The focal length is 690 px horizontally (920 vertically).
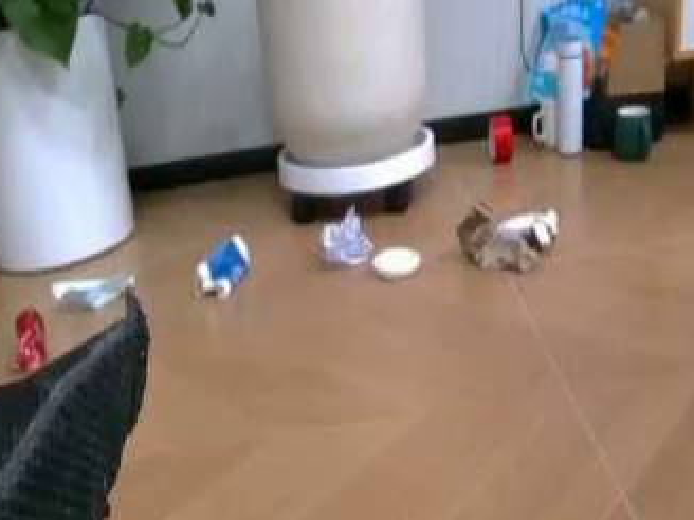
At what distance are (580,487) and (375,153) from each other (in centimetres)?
93.1

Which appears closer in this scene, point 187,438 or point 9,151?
point 187,438

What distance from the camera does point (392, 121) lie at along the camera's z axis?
1.579 m

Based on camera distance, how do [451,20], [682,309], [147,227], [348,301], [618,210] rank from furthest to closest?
[451,20]
[147,227]
[618,210]
[348,301]
[682,309]

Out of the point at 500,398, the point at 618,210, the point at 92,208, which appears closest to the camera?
the point at 500,398

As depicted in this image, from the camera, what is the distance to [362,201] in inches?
66.74

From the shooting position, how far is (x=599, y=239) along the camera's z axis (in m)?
1.336

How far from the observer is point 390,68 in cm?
154.7

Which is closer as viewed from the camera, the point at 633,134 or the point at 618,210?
the point at 618,210

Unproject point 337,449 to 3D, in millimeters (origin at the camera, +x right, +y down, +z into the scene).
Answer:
(-13, 188, 891)

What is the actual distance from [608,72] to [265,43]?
897mm

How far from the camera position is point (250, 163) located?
2.116 m

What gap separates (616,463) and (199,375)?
2.145ft

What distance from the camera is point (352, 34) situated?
150.3 cm

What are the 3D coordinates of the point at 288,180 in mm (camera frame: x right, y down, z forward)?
(-140, -143, 1661)

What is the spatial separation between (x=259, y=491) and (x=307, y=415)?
14.5cm

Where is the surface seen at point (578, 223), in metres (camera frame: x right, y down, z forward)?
(0.494, -0.059, 1.435)

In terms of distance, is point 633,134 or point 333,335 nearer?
point 333,335

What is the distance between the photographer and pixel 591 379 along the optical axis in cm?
93.9

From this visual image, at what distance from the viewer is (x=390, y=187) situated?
1.634 meters

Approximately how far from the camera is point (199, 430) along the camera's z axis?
0.979 metres

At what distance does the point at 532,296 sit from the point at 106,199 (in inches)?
41.62

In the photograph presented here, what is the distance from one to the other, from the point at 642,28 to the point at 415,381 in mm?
1146
